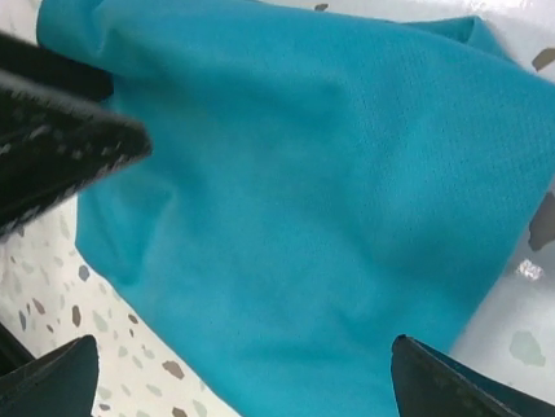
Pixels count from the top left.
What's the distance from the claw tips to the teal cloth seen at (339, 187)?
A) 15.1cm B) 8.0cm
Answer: B
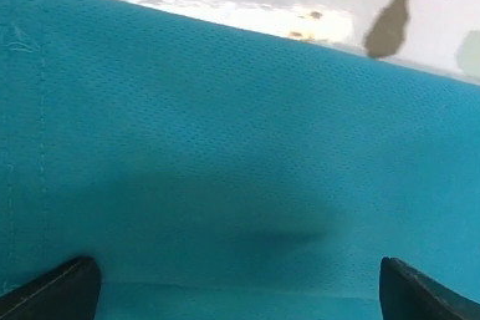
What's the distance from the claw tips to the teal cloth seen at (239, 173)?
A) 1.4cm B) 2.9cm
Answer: B
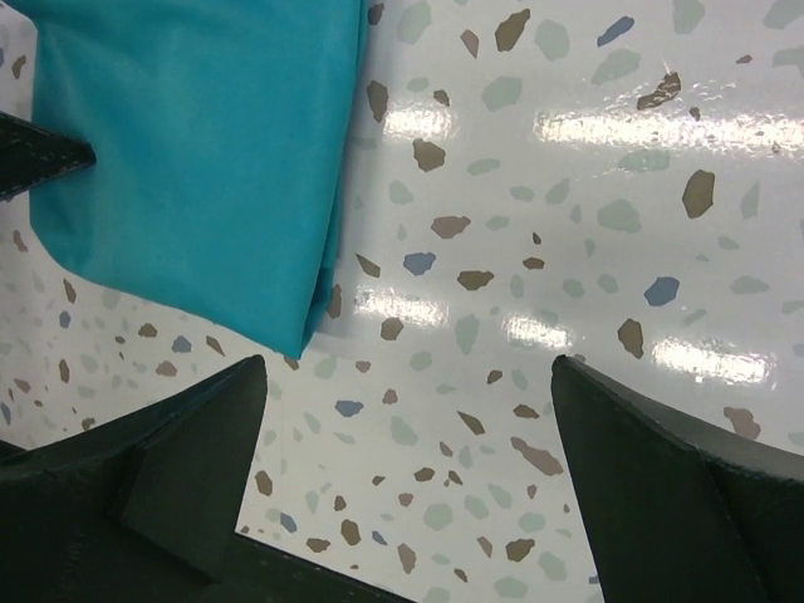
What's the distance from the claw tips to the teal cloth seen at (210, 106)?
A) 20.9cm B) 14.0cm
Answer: A
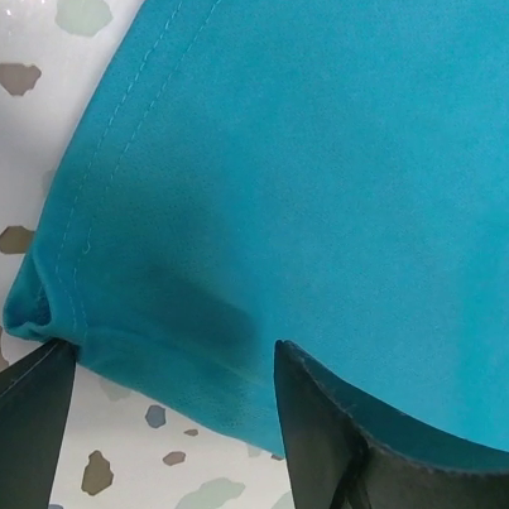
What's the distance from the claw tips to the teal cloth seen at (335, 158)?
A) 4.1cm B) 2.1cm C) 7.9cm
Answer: C
